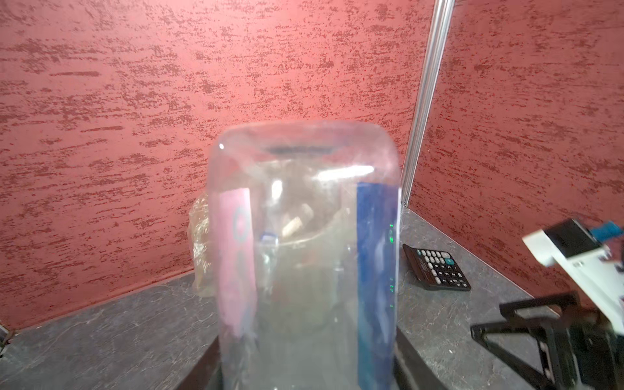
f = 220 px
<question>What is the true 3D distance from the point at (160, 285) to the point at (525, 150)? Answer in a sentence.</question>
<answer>The 3D distance between the point at (160, 285) and the point at (525, 150) comes to 97.1 cm.</answer>
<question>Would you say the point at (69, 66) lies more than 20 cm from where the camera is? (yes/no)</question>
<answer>yes</answer>
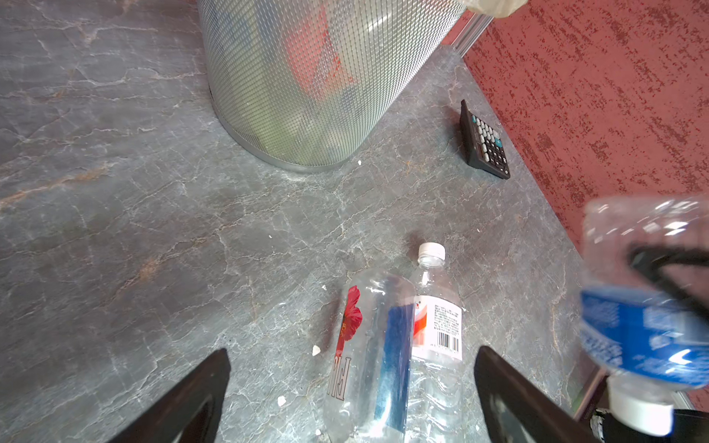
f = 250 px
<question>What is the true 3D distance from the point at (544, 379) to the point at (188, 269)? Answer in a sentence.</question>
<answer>The 3D distance between the point at (544, 379) and the point at (188, 269) comes to 48.6 cm.</answer>
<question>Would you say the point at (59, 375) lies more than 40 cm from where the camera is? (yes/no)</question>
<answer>no</answer>
